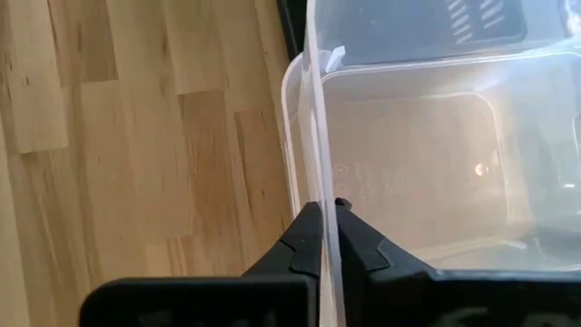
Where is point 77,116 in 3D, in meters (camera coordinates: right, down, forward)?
(-0.177, -0.039, 0.236)

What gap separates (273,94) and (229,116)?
0.044 meters

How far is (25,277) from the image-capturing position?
0.224 metres

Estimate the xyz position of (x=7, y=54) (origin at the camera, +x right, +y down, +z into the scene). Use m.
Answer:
(-0.227, -0.087, 0.230)

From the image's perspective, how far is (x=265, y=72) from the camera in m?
0.264

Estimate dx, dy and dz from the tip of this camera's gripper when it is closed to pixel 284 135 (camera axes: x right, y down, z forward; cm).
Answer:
(-2.0, -4.4, 15.2)

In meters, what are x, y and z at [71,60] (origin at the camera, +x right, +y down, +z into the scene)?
(-0.183, -0.085, 0.238)

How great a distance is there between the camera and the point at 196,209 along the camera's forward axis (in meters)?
0.249

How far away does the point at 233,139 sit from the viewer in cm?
25.7

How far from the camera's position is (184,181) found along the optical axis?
9.76 inches

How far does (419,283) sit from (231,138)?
0.229m

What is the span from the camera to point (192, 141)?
0.251m

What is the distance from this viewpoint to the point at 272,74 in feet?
0.871

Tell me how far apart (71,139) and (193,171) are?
0.099 m

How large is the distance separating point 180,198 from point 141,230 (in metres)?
0.040

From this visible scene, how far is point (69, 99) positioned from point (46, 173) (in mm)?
62

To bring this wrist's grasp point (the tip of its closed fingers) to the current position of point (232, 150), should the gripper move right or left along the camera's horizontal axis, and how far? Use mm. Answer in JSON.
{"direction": "left", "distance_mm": 65}

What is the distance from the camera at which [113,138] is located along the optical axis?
0.788ft

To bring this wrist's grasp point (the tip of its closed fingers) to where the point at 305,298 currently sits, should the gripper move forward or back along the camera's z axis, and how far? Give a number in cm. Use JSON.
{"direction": "back", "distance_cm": 7.4}

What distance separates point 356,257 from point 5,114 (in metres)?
0.294

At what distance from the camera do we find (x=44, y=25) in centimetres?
23.5

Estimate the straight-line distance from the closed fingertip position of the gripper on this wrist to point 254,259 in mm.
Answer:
165
